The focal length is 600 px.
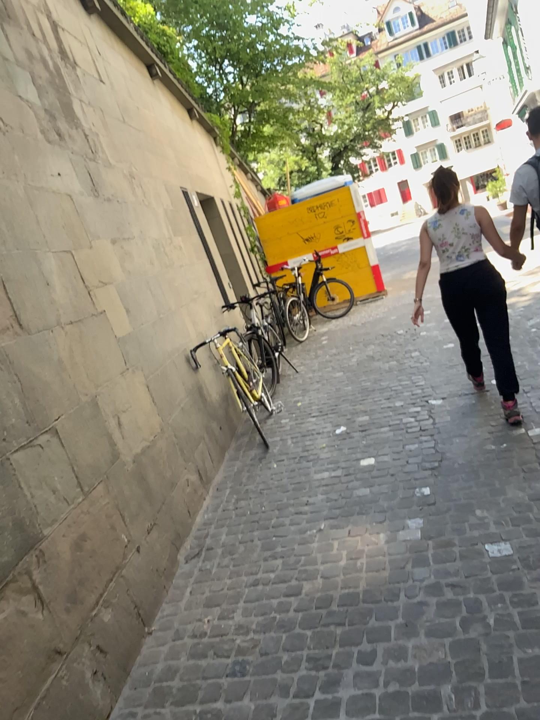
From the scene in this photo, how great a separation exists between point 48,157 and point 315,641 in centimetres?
267

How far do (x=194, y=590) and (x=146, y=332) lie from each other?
5.42ft

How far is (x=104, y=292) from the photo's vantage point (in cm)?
334

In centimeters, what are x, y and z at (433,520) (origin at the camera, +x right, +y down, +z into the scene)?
(77, 77, 287)

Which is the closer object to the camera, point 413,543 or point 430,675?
point 430,675

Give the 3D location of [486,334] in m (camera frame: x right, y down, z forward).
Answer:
(1.38, -0.15, 3.85)

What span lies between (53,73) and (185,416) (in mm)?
2352

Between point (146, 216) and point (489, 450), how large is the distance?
2995mm

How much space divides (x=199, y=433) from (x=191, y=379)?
0.44 m

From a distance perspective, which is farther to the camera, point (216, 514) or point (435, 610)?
point (216, 514)

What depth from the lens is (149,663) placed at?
2.37 meters

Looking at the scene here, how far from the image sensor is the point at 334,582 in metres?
2.58

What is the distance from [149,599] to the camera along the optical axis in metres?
2.70

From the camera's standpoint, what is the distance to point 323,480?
146 inches

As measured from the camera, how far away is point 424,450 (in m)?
3.76

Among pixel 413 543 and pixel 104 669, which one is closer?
pixel 104 669

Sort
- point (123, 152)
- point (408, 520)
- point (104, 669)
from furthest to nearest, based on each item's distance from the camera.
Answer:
point (123, 152) → point (408, 520) → point (104, 669)

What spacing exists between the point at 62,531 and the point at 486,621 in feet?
5.14

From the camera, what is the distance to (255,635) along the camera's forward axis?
2363 mm

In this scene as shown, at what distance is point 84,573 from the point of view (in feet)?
7.53

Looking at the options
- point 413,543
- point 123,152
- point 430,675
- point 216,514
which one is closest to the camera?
point 430,675

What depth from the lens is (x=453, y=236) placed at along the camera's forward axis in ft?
12.6

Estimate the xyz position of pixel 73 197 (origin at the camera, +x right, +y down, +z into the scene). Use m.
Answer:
(-1.10, -0.90, 3.37)
